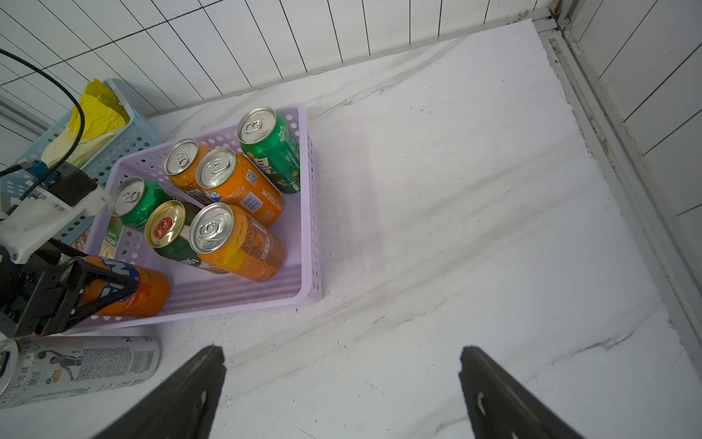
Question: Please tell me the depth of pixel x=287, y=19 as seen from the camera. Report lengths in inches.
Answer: 18 inches

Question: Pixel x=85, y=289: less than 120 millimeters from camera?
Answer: No

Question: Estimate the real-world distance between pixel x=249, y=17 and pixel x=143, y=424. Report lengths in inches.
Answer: 22 inches

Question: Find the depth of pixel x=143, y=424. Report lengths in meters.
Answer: 0.06 meters

